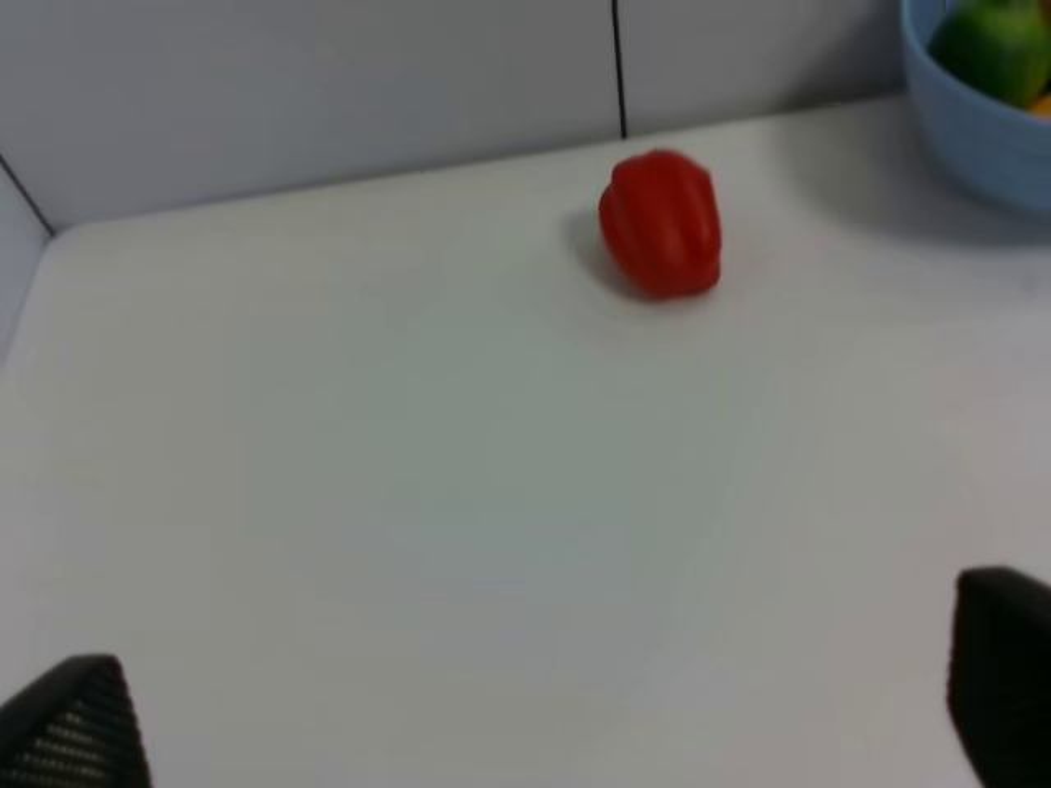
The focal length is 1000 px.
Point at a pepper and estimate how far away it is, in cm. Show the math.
Location: (660, 224)
Opposite edges: (651, 150), (668, 298)
Apparent span = √((668 - 651)² + (298 - 150)²) = 149 px
Actual span ≈ 8.2 cm
Depth = focal length · actual span / apparent span = 1000 · 8.2 / 149 = 55.0 cm
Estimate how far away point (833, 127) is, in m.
0.648
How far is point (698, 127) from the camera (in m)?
0.668
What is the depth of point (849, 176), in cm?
61.5
